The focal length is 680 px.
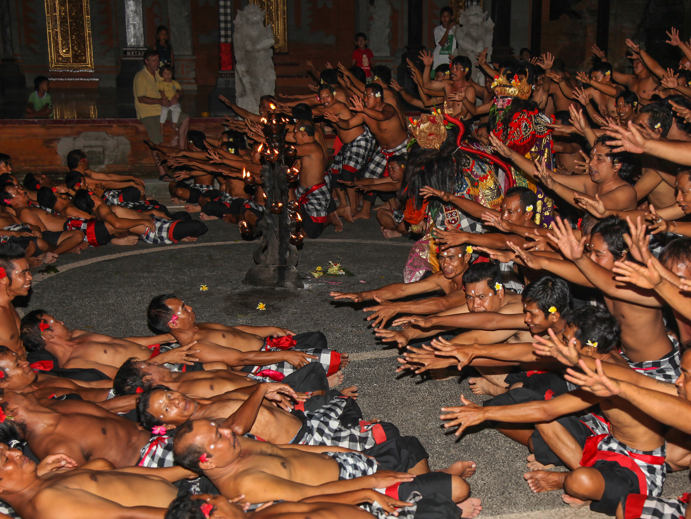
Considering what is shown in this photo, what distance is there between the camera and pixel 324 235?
837 cm

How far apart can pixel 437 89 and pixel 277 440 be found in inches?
277

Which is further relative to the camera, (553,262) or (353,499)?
(553,262)

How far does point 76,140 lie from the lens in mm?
11056

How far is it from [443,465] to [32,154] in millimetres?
9531

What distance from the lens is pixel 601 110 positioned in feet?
28.5

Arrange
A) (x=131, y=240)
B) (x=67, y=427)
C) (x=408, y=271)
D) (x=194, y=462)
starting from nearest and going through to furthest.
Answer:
(x=194, y=462)
(x=67, y=427)
(x=408, y=271)
(x=131, y=240)

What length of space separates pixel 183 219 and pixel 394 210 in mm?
2563

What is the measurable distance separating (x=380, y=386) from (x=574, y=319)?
62.8 inches

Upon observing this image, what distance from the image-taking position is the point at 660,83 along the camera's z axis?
9088 mm

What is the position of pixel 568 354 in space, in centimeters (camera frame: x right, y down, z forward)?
(90, 38, 267)

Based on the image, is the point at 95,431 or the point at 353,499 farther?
the point at 95,431

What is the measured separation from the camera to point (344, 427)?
3914 mm

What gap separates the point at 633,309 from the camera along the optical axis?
13.0ft

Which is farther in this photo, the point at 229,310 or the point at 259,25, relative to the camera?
the point at 259,25

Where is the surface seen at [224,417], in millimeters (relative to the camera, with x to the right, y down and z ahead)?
(-642, 840, 3660)

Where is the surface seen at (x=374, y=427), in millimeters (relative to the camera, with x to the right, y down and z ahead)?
(164, 939, 3794)

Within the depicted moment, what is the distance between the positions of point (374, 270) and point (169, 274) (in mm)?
2087

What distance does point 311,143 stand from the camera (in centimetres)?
799

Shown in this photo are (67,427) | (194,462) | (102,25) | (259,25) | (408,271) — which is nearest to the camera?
(194,462)

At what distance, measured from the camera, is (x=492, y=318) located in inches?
168

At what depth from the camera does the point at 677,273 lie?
3470 millimetres

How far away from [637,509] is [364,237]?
541 centimetres
